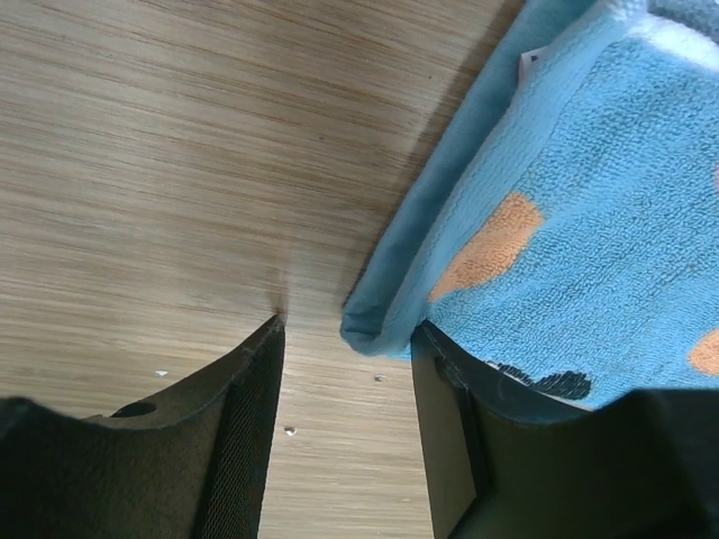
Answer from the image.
the surface at (x=611, y=137) distance from viewpoint (m)	0.112
the surface at (x=249, y=468) distance from viewpoint (m)	0.094
the surface at (x=248, y=399) distance from viewpoint (m)	0.092
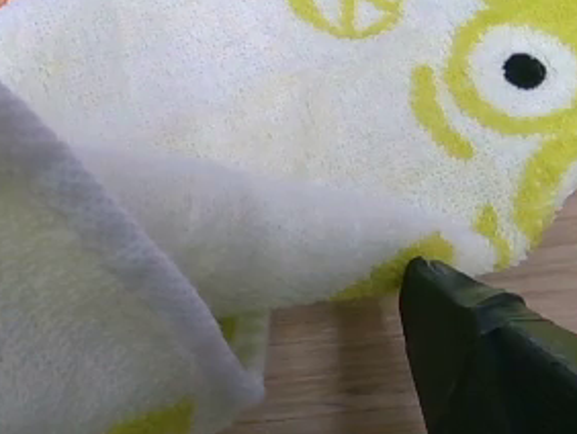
the surface at (x=1, y=50) distance from viewpoint (m)	0.176
the surface at (x=535, y=33) distance from viewpoint (m)	0.193
the surface at (x=258, y=269) distance from viewpoint (m)	0.153
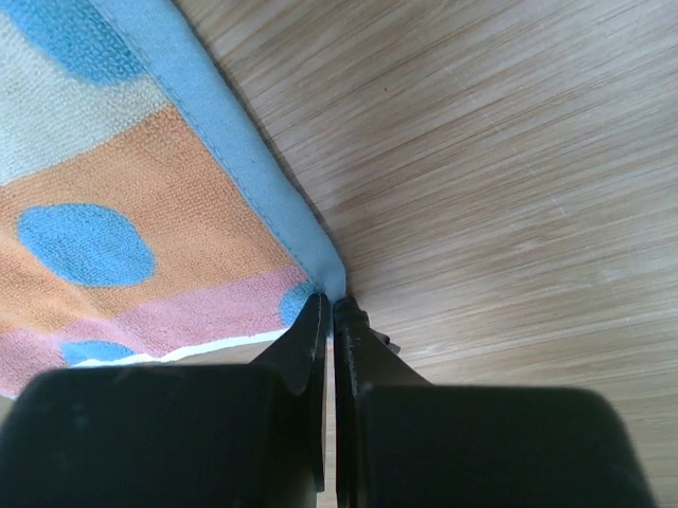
the surface at (x=300, y=44) distance from viewpoint (m)	0.095
the surface at (x=605, y=374) distance from viewpoint (m)	0.154
the surface at (x=557, y=369) distance from viewpoint (m)	0.157
